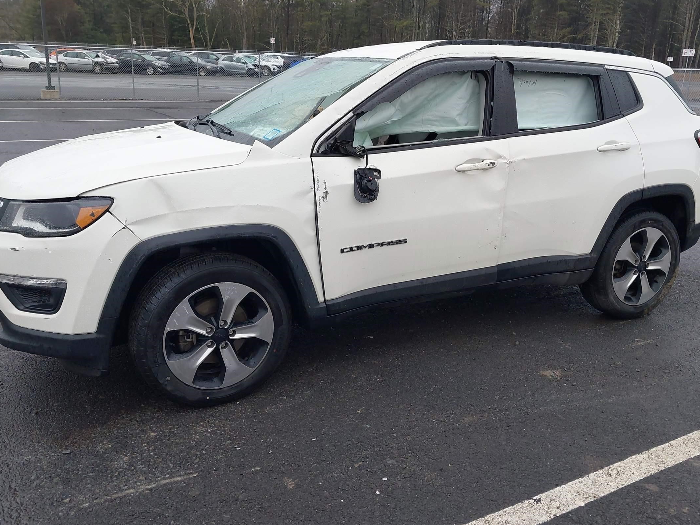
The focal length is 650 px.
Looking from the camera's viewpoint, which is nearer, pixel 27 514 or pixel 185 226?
pixel 27 514

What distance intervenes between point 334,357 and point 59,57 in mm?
30380

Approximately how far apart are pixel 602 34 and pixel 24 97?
64591 millimetres

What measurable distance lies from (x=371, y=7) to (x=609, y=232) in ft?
236

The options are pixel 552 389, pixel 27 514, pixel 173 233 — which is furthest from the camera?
pixel 552 389

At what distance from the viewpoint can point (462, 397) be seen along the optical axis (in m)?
3.49

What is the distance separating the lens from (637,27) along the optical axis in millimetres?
72461

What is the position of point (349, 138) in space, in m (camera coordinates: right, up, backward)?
(0.00, 0.64, -3.37)

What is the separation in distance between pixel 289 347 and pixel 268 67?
3084 centimetres

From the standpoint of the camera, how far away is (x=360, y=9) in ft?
232

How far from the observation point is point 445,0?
69.6 metres

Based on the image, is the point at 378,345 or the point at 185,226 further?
the point at 378,345

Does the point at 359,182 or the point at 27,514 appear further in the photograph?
the point at 359,182

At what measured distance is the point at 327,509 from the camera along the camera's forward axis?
259cm

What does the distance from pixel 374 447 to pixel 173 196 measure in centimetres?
149

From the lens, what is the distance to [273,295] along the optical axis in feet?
11.0

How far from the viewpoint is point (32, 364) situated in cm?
376

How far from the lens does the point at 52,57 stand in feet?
108

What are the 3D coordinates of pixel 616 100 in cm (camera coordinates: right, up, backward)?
(175, 106, -419)

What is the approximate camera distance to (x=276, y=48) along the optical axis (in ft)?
230

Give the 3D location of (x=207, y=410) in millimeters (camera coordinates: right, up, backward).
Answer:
(-723, -752, -3326)

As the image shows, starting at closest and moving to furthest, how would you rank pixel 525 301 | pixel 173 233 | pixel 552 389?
1. pixel 173 233
2. pixel 552 389
3. pixel 525 301

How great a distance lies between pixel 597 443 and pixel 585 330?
1.44 meters
